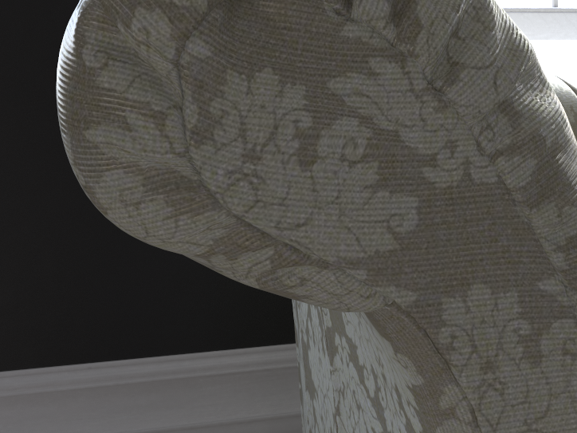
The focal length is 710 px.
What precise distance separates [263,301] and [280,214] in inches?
66.7

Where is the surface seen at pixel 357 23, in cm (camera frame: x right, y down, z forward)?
(4, -10, 36)

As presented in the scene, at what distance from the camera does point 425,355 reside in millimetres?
381

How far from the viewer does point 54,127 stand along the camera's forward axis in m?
1.93

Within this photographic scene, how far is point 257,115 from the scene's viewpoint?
1.16 ft

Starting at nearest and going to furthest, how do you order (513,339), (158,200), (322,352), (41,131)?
(158,200), (513,339), (322,352), (41,131)

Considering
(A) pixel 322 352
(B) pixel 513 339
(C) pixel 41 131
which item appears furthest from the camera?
(C) pixel 41 131

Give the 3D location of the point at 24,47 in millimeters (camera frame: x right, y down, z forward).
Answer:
(-705, -452, 1915)

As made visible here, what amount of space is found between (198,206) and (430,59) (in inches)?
5.5

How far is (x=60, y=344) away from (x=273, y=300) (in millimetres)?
589

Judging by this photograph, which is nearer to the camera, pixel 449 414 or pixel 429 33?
pixel 429 33

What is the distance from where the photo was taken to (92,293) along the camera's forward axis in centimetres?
196

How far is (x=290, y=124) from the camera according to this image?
1.17ft

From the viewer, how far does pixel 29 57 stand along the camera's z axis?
6.29 feet

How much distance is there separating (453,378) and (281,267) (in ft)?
0.36

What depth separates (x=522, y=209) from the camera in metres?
0.38

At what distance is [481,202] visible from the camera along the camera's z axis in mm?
373

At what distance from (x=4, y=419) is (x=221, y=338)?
598 millimetres

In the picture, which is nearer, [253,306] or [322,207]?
[322,207]

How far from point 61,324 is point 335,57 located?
1752 mm

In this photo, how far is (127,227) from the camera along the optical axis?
1.20 feet

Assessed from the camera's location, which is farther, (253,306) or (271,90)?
(253,306)

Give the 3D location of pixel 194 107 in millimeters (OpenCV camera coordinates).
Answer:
(-46, -53, 347)
